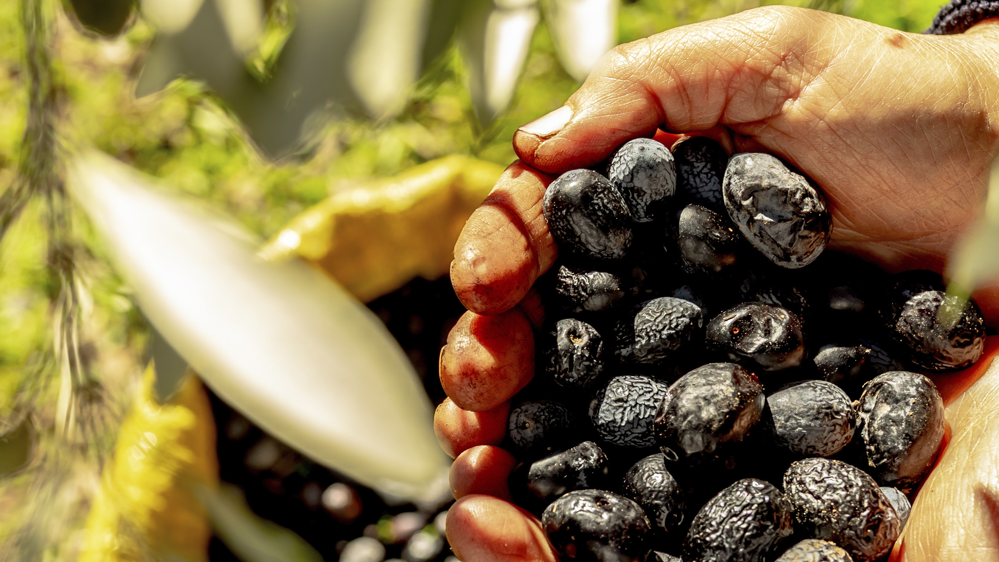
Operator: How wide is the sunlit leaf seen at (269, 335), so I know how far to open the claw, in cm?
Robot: 1.8 cm
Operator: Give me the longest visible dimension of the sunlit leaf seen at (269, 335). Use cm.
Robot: 5.4 cm
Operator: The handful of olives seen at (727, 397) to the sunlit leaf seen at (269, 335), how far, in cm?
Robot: 11.1 cm
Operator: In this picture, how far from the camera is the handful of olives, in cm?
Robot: 22.1 cm
